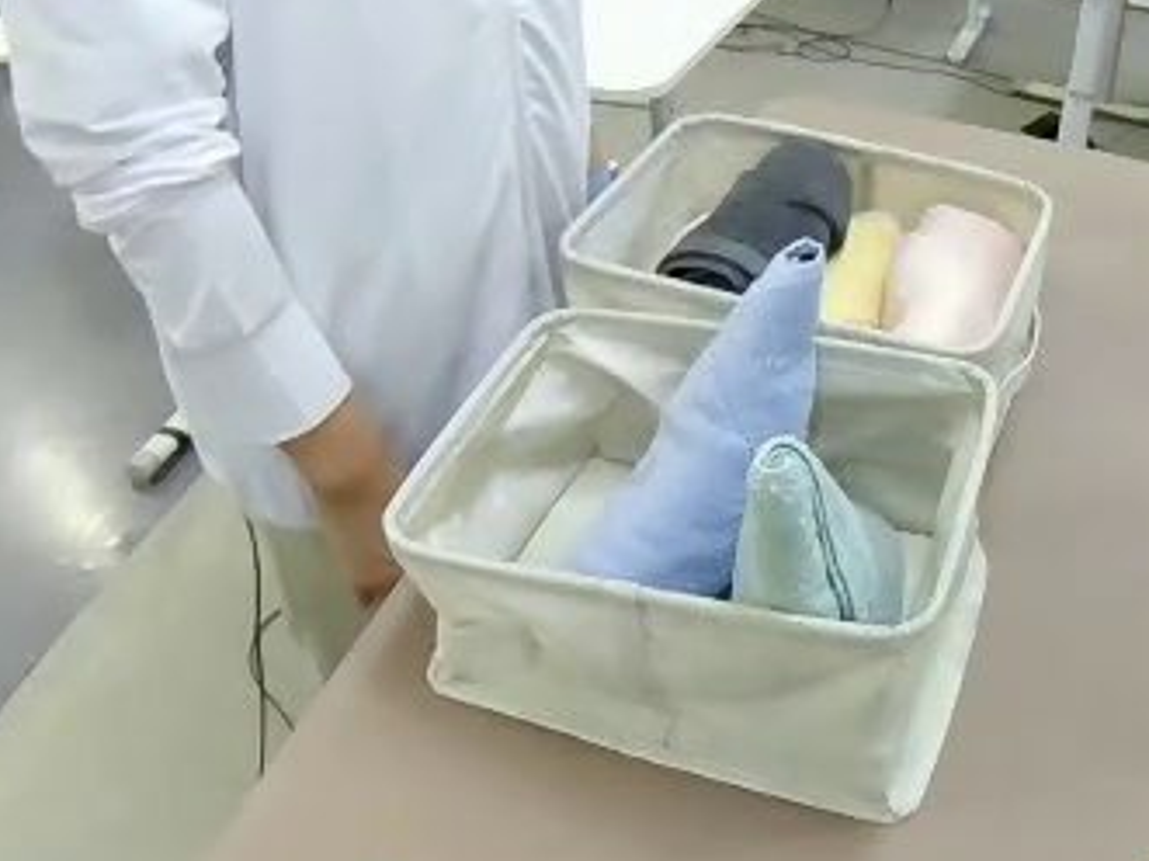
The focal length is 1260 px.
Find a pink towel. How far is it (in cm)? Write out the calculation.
Pixel: (956, 265)
Edges: (894, 261), (1009, 299)
Apparent span = √((1009 - 894)² + (299 - 261)²) = 121 px
Physical span ≈ 8.3 cm
Distance from the camera = focal length × physical span / apparent span = 1260 × 8.3 / 121 = 86.4 cm
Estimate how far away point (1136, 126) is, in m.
3.10
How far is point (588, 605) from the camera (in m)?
0.58
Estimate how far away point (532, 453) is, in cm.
75.9
